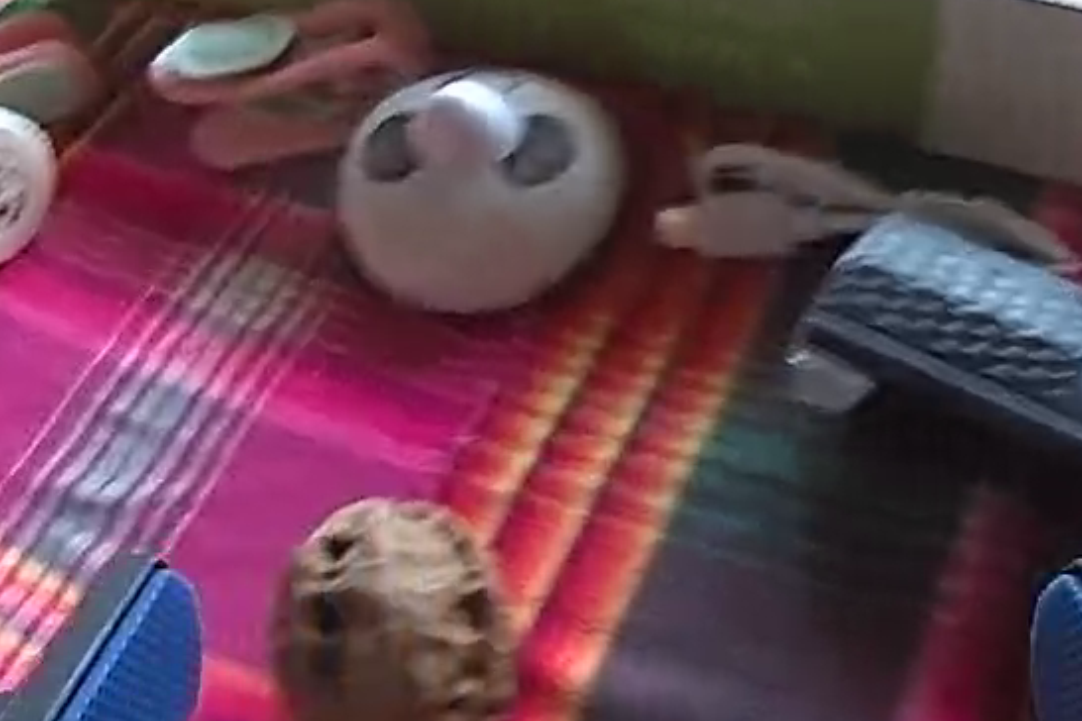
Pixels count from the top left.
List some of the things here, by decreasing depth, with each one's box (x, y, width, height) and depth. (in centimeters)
white cable: [656, 145, 420, 122]; 18.7 cm
white round cap: [410, 75, 113, 97]; 18.3 cm
white round device: [337, 71, 287, 242]; 18.3 cm

